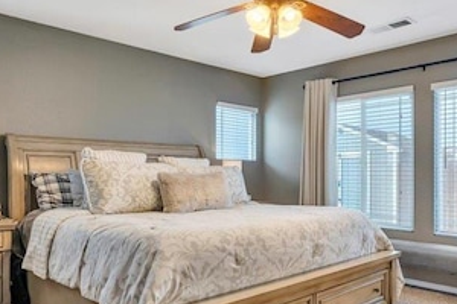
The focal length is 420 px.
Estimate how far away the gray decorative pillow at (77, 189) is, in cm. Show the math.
Edge pixels: (75, 169), (80, 208)
True size ≈ 34.1 cm
Size in the image = sqrt((80 - 75)^2 + (208 - 169)^2) = 39 px
Distance = focal length * true size / size in the image = 420 * 34.1 / 39 = 367.2 cm
